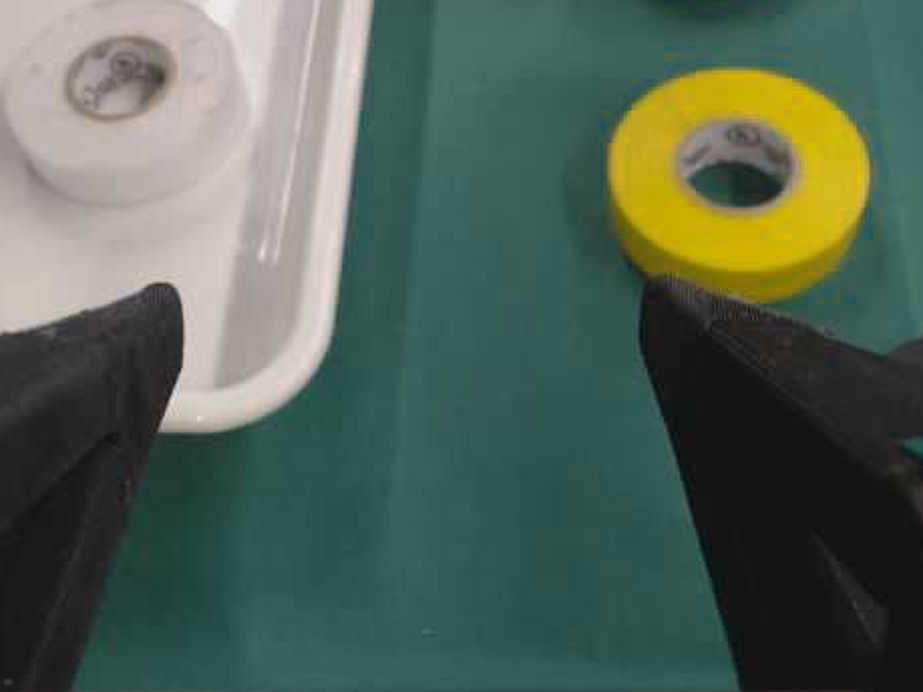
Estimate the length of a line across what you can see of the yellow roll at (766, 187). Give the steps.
True size ≈ 7.5 cm
Opposite edges: (610, 149), (864, 212)
Size in the image = √((864 − 610)² + (212 − 149)²) = 262 px
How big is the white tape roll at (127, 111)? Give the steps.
True size ≈ 7.4 cm
Opposite edges: (15, 132), (235, 69)
Size in the image = √((235 − 15)² + (132 − 69)²) = 229 px
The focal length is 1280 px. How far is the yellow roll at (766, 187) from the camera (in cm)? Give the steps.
Distance = focal length × true size / size in the image = 1280 × 7.5 / 262 = 36.6 cm
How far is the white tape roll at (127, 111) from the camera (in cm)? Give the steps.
Distance = focal length × true size / size in the image = 1280 × 7.4 / 229 = 41.4 cm
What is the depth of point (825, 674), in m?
0.121
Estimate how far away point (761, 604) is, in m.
0.129
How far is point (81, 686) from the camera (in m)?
0.331
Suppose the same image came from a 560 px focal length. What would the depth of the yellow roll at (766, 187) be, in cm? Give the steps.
Distance = focal length × true size / size in the image = 560 × 7.5 / 262 = 16.0 cm
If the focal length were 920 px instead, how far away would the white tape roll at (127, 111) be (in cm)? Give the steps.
Distance = focal length × true size / size in the image = 920 × 7.4 / 229 = 29.7 cm
